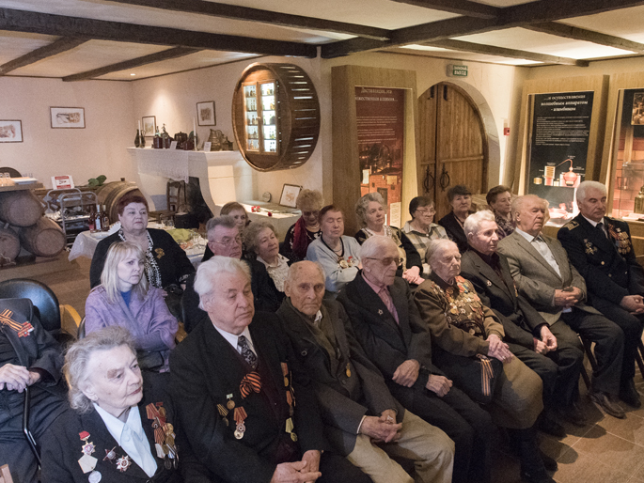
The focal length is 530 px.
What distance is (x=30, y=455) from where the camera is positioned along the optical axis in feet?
7.41

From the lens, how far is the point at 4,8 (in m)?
3.79

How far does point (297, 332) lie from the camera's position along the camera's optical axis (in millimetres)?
2510

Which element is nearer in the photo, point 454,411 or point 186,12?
point 454,411

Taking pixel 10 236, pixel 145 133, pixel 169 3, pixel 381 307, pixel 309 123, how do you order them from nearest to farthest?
pixel 381 307 < pixel 169 3 < pixel 309 123 < pixel 10 236 < pixel 145 133

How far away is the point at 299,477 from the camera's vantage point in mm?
2072

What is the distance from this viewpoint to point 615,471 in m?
2.90

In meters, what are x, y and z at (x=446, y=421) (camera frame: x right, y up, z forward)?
(0.61, -0.89, 2.60)

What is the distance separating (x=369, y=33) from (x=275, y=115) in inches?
49.6

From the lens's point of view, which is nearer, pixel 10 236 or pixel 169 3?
pixel 169 3

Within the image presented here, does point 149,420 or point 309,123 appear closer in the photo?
point 149,420

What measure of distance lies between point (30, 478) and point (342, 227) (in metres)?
2.34

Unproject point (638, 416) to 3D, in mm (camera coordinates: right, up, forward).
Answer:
(2073, -1147, 3449)

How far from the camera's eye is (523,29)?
15.4ft

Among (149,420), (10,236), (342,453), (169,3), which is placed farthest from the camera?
(10,236)

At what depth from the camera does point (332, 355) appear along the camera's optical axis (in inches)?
100

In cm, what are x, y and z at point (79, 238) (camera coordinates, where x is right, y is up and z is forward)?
(-252, 3, 557)

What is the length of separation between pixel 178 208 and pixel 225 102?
87.1 inches

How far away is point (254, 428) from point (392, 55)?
4866mm

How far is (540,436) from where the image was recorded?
3230 mm

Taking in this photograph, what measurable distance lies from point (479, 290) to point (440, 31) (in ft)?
7.51

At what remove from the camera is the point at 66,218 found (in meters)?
7.82

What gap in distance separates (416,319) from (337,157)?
2939 millimetres
